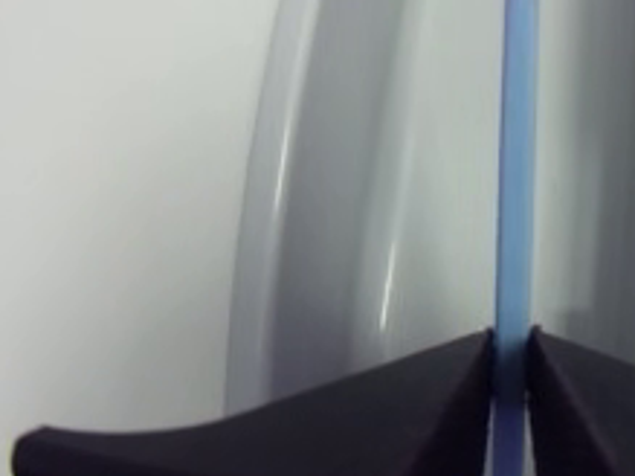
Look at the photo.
Operator: how far away is the point at (114, 282) from the point at (7, 361)
A: 2 centimetres
B: 3 centimetres
C: 6 centimetres
D: 1 centimetre
Robot: C
Operator: Report the depth value at the point at (291, 88).
A: 13 centimetres
B: 9 centimetres
Robot: A
Operator: how far between the point at (633, 372) and the point at (291, 88)
A: 18 centimetres
B: 9 centimetres
C: 5 centimetres
D: 2 centimetres
Robot: B
Operator: The point at (436, 216) and the point at (65, 216): distance?
A: 22 centimetres
B: 13 centimetres
Robot: B
Operator: I'd like to know how much farther the point at (65, 216) is than the point at (436, 216) from where the camera is.
A: 5 centimetres
B: 8 centimetres
Robot: A
Operator: In terms of distance to the camera, which is greater: the point at (7, 361) or the point at (633, 372)?
A: the point at (633, 372)
B: the point at (7, 361)
Robot: B
